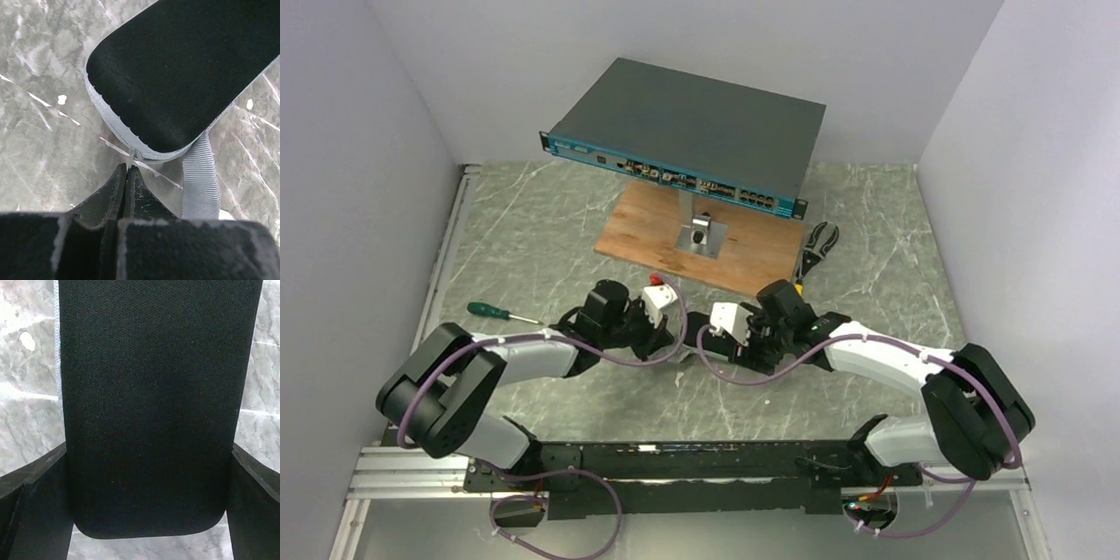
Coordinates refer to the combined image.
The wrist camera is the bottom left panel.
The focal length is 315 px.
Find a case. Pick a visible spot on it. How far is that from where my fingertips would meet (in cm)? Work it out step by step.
Where the fingertips would meet: pixel (152, 446), depth ≈ 14.9 cm
Case: pixel (156, 373), depth ≈ 10.5 cm
Forward = object depth − fingertip depth = 10.5 − 14.9 = -4.4 cm
Right of the fingertips ≈ 0.3 cm
Down from the fingertips ≈ -3.0 cm
Straight-line distance = √(forward² + right² + down²) = √((-4.4)² + 0.3² + (-3.0)²) = 5.3 cm
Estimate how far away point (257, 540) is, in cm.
9.0
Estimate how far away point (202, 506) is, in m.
0.13
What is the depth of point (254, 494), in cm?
9.3
